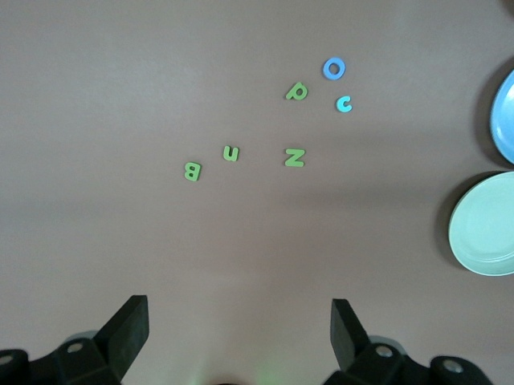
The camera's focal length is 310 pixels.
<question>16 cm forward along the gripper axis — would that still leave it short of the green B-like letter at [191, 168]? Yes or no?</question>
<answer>Yes</answer>
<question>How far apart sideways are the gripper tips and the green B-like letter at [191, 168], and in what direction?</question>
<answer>10.9 cm left</answer>
